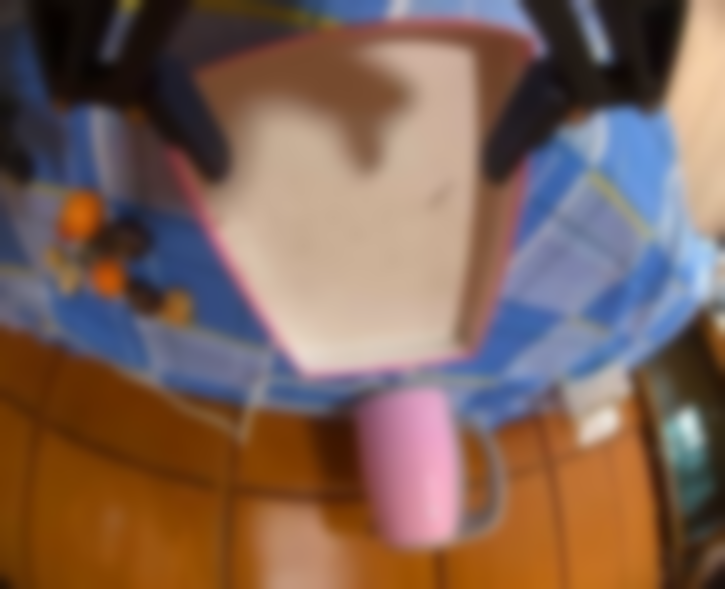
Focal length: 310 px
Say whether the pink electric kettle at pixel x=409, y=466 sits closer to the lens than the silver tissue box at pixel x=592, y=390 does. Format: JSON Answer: {"result": true}
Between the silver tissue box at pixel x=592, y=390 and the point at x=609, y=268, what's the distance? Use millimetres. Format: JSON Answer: {"result_mm": 382}
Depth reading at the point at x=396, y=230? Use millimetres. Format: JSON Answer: {"result_mm": 213}
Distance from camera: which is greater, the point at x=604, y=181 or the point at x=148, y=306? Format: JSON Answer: {"result": "point at x=148, y=306"}
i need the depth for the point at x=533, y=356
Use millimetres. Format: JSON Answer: {"result_mm": 415}
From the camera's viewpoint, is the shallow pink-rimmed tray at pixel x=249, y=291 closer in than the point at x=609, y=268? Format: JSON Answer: {"result": true}
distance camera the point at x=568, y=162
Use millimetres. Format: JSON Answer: {"result_mm": 169}
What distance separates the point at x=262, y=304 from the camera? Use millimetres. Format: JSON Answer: {"result_mm": 232}
